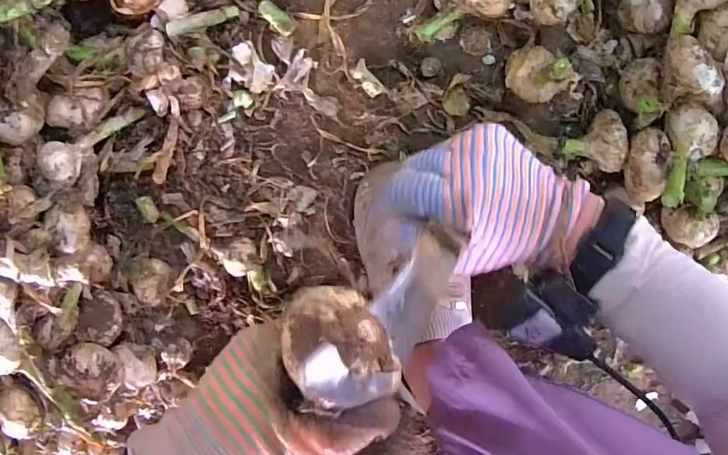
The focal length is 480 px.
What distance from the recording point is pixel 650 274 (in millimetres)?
248

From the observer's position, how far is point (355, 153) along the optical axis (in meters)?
0.409

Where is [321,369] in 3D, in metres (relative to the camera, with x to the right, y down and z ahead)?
(-0.017, 0.055, 0.180)

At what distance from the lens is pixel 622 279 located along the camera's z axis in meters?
0.252

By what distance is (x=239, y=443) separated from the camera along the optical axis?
0.197 meters

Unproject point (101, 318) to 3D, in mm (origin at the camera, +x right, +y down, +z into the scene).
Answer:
(-225, 81, 361)

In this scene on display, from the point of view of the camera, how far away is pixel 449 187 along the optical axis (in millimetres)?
250

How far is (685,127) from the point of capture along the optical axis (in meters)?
0.344

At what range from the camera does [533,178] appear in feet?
0.899

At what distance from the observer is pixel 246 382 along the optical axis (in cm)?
20.5

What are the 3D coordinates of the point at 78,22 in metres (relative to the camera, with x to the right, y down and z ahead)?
(-0.257, -0.172, 0.340)

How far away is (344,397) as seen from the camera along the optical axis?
18.5 centimetres
